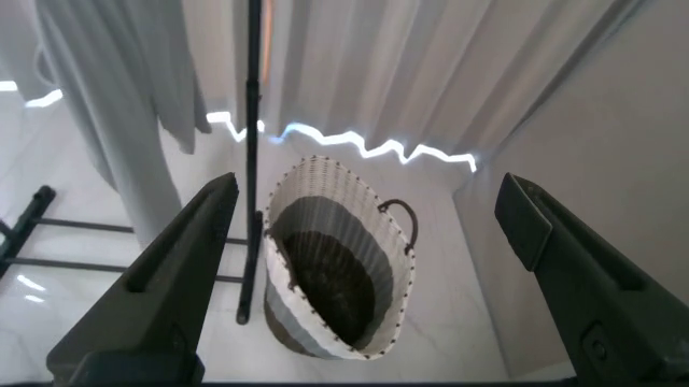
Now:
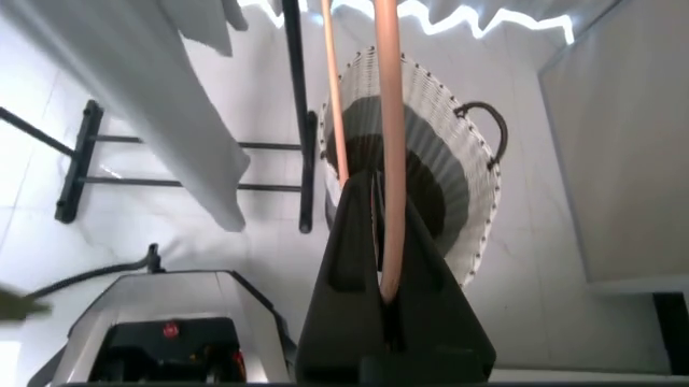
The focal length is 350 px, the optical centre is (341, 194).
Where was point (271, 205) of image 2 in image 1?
[212, 296]
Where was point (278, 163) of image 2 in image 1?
[223, 256]
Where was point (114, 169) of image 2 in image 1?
[50, 252]
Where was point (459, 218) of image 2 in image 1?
[385, 303]
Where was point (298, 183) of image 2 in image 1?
[240, 274]
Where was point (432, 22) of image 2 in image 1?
[367, 149]
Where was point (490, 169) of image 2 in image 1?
[406, 253]
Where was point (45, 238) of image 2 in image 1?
out of view
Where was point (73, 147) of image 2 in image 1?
[12, 227]
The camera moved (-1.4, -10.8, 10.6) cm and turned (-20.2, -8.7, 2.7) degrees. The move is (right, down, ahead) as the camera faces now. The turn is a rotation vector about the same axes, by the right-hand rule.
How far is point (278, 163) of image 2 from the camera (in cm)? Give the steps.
In image 1: (223, 256)
Lens distortion: small
With the camera's turn undone = (223, 256) rotated by (20.2, 8.7, -2.7) degrees = (280, 135)
Disparity in y = 135 - 163 = -28 px
Pixels from centre = 135 - 194 = -59 px
Depth = (focal length * move down - pixels from centre * move ahead) / disparity = (350 * (-10.8) - (-59) * 10.6) / (-28) = (-3780 - (-625.4)) / (-28) = -3154.6 / (-28) = 112.7 cm
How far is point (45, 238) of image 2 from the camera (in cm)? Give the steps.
In image 1: out of view, so can't triangulate
Estimated depth ≈ 103.5 cm
